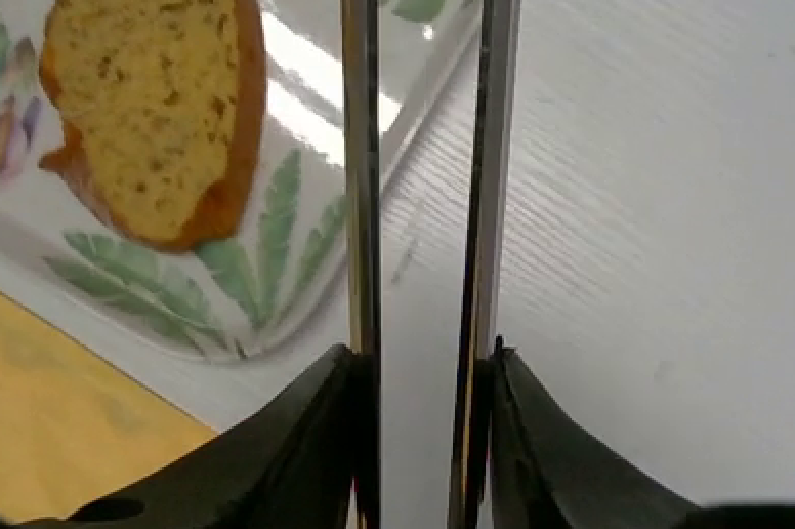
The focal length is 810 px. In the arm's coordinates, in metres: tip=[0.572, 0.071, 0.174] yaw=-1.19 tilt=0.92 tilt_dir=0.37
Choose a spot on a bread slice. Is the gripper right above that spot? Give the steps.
Bread slice: pixel (148, 89)
Spot straight below the gripper: (435, 329)
Offset right in the picture ≈ -0.098 m
Offset up in the picture ≈ 0.082 m
Picture right, in the arm's axes = (cos(yaw), sin(yaw)) = (cos(-1.19), sin(-1.19)) = (0.372, -0.928)
Picture up, in the arm's axes = (-sin(yaw), cos(yaw)) = (0.928, 0.372)
Move = offset right · picture right + offset up · picture up = -0.098 · (0.372, -0.928) + 0.082 · (0.928, 0.372) = (0.040, 0.121) m
Target = tip + move = (0.572, 0.071) + (0.040, 0.121) = (0.612, 0.192) m
Length of the move = √(0.040² + 0.121²) = 0.127 m
Lined up (within 0.02 m)? 0.127 ≥ 0.02, so no
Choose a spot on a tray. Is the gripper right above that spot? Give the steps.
Tray: pixel (191, 316)
Spot straight below the gripper: (435, 329)
Offset right in the picture ≈ -0.092 m
Offset up in the picture ≈ 0.004 m
Picture right, in the arm's axes = (cos(yaw), sin(yaw)) = (cos(-1.19), sin(-1.19)) = (0.372, -0.928)
Picture up, in the arm's axes = (-sin(yaw), cos(yaw)) = (0.928, 0.372)
Move = offset right · picture right + offset up · picture up = -0.092 · (0.372, -0.928) + 0.004 · (0.928, 0.372) = (-0.031, 0.087) m
Target = tip + move = (0.572, 0.071) + (-0.031, 0.087) = (0.541, 0.158) m
Length of the move = √((-0.031)² + 0.087²) = 0.092 m
Lined up (within 0.02 m)? 0.092 ≥ 0.02, so no
